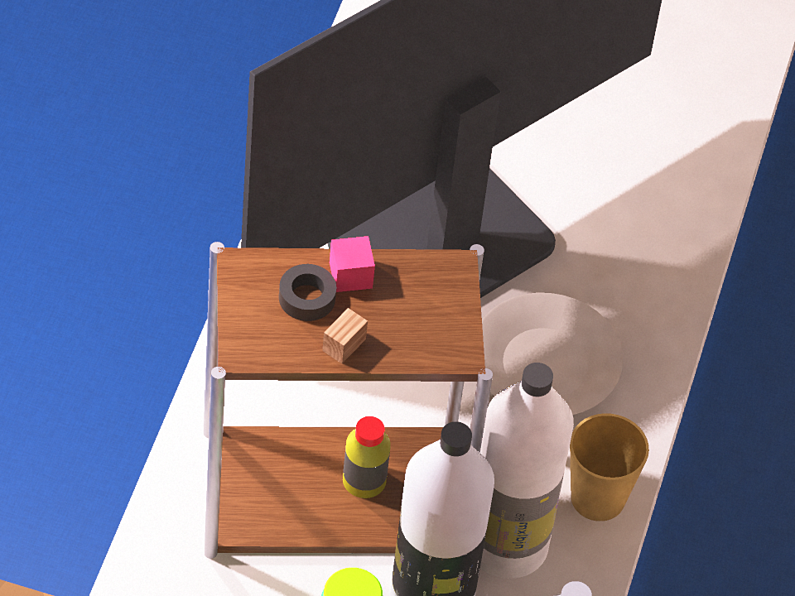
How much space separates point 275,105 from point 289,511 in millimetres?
467

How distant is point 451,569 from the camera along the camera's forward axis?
3233 mm

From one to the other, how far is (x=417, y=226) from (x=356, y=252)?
482mm

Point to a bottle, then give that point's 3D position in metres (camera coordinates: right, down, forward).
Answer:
[524,471], at (0.127, 0.173, 3.221)

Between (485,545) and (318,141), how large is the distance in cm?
45.6

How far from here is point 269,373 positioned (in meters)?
3.12

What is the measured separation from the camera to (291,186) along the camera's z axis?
331.9 cm

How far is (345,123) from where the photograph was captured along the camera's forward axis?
330.3cm

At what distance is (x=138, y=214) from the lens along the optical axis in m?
4.51

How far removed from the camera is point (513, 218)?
365.7cm

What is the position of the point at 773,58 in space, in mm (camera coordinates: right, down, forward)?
(446, -285, 3839)

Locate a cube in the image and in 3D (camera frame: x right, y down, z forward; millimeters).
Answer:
(352, 263), at (-44, -34, 3156)

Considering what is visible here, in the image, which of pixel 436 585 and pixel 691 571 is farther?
pixel 691 571

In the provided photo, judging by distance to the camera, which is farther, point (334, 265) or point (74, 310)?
point (74, 310)

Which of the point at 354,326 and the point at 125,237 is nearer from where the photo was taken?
the point at 354,326

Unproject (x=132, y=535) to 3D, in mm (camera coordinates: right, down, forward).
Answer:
(-278, 249, 3386)

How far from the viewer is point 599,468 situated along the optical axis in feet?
11.35

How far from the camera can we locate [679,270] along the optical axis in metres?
3.64

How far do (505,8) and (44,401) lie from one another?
120.5 centimetres
